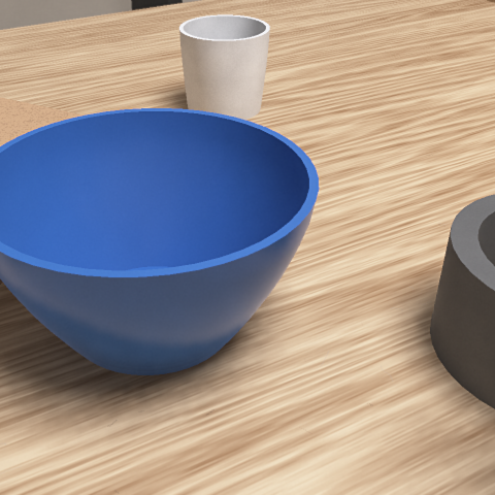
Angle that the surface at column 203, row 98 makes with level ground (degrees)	84
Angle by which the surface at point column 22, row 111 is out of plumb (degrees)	90
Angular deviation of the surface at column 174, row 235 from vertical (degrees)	30
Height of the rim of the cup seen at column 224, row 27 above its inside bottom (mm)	54
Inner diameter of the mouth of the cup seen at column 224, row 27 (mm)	57
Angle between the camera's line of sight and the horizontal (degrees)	33
